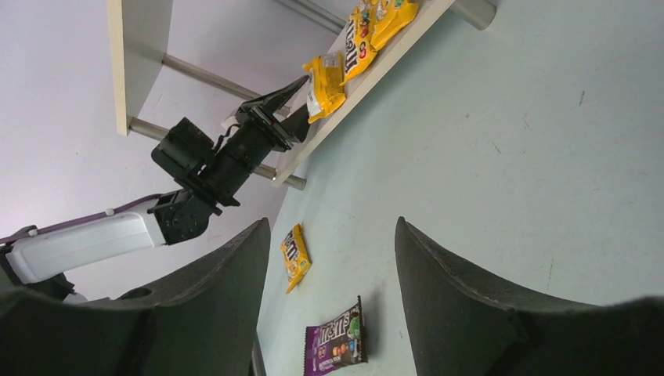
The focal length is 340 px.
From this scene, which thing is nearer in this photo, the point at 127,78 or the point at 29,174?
the point at 127,78

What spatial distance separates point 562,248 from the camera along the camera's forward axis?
203 millimetres

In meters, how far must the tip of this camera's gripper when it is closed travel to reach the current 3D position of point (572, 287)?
0.15

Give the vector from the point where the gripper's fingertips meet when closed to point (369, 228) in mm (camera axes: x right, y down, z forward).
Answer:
(44, 32, 265)

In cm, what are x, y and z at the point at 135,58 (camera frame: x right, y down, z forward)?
(-28.0, -18.3, 47.1)

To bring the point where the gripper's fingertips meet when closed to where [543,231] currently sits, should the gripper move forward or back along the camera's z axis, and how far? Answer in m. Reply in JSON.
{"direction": "forward", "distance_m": 0.067}

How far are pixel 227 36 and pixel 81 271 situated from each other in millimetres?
629

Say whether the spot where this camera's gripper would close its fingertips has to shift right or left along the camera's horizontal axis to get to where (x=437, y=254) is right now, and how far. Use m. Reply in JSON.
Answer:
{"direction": "right", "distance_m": 0.032}

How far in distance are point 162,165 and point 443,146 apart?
353 mm

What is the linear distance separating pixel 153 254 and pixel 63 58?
0.45 meters

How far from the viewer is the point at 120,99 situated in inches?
19.52

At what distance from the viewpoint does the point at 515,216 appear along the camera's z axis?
23.9cm

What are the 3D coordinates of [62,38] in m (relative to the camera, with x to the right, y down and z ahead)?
(-0.544, -0.298, 0.666)

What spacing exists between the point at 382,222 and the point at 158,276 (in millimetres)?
664

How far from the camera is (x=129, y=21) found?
0.39 metres

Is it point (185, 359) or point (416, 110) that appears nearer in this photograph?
point (185, 359)

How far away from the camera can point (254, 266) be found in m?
0.12

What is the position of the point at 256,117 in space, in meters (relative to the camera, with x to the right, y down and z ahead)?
(-0.107, -0.097, 0.462)

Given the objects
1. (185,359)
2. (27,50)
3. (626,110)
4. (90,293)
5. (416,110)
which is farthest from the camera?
(90,293)

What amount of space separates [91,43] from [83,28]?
2.9 cm

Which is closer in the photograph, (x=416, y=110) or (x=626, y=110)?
(x=626, y=110)

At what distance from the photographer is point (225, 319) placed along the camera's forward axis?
8.6 cm

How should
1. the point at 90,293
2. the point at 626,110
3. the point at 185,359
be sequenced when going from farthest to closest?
the point at 90,293, the point at 626,110, the point at 185,359

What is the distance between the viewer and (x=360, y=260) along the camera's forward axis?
16.06 inches

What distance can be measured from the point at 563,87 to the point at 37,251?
596 mm

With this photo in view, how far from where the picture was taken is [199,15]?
74.1cm

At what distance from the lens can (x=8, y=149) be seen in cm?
66.6
